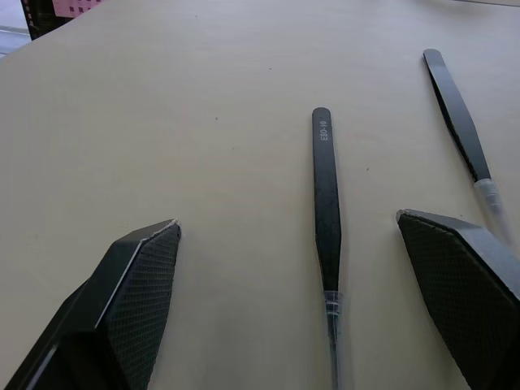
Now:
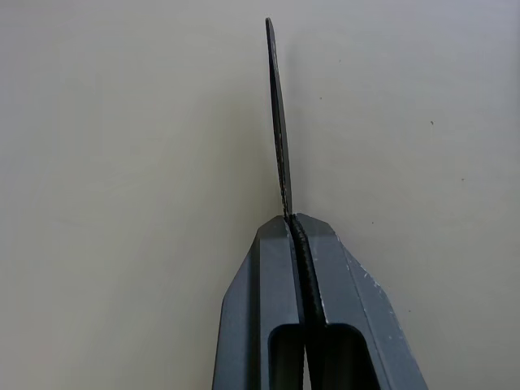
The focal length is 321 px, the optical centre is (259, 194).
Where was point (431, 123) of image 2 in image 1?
[364, 173]
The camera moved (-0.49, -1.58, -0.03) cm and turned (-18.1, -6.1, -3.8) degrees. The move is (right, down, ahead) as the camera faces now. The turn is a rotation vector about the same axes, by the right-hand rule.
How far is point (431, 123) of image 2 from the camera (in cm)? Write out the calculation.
Same point in image 1: (364, 173)
Lens distortion: small
With the camera's turn undone = (364, 173) rotated by (18.1, 6.1, 3.8) degrees = (418, 71)
Parallax in y = 71 - 123 = -52 px
Pixels from centre = 71 - 194 = -123 px
Depth = (focal length * move down - pixels from centre * move ahead) / parallax = (321 * (-1.58) - (-123) * (-0.03)) / (-52) = (-507.18 - 3.69) / (-52) = -510.87 / (-52) = 9.8 cm
